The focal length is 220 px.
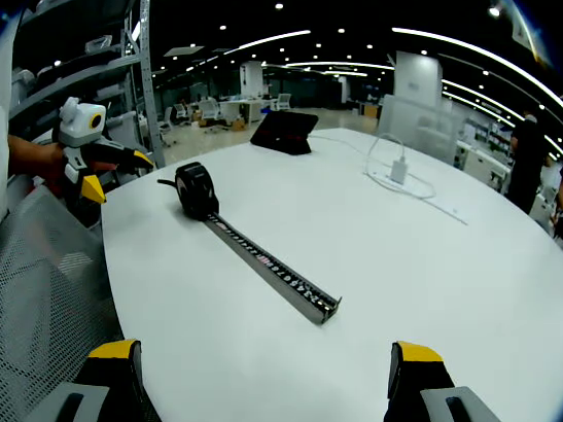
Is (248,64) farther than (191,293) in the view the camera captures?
Yes

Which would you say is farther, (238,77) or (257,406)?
(238,77)

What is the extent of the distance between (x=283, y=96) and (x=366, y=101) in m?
2.342

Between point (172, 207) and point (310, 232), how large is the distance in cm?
25.9

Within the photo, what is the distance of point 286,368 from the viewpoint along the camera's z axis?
149 mm

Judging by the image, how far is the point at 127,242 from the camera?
0.289m

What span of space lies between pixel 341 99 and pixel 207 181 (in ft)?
21.025

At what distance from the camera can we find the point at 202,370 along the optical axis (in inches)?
5.58

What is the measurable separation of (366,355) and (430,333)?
85 mm

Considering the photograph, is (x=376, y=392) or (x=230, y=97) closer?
(x=376, y=392)

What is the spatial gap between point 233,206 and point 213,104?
478.9 cm

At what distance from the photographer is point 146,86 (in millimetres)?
746

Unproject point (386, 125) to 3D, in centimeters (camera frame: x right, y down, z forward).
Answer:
(60.3, -50.6, 108.3)

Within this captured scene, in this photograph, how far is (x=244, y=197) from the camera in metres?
0.404

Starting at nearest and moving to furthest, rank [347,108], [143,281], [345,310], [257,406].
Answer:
[257,406], [345,310], [143,281], [347,108]

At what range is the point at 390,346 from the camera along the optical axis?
16.3cm

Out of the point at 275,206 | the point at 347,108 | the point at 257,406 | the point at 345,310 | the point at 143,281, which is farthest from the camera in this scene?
the point at 347,108

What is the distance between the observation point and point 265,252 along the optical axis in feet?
0.859

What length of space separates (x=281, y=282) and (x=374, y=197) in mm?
293

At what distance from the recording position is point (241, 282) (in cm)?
23.3

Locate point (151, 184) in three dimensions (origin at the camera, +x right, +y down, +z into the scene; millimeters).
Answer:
(-325, -75, 481)

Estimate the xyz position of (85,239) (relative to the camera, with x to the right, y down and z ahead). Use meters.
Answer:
(-0.328, 0.036, 0.255)

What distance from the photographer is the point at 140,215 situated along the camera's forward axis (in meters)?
0.357
